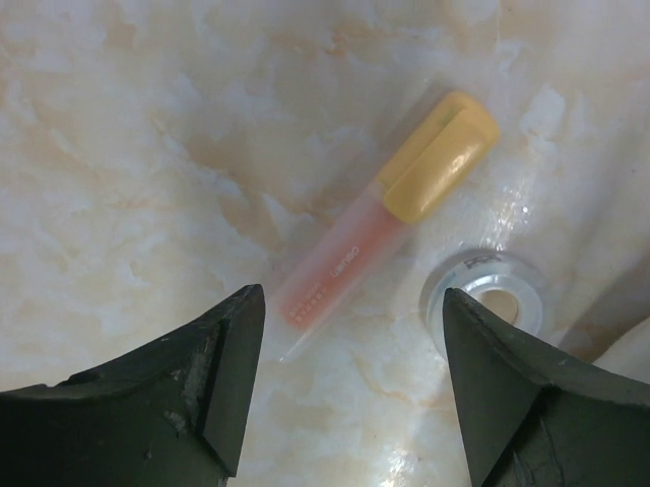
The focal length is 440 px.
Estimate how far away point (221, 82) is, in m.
0.149
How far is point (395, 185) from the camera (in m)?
0.146
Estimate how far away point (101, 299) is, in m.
0.171
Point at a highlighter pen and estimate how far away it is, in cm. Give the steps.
Pixel: (455, 136)
Opposite edges: (349, 206), (398, 249)
Span in pixels = √((398 − 349)² + (249 − 206)²) = 65 px
Real span ≈ 2.3 cm
Distance from the camera = focal length × real span / span in pixels = 440 × 2.3 / 65 = 15.6 cm
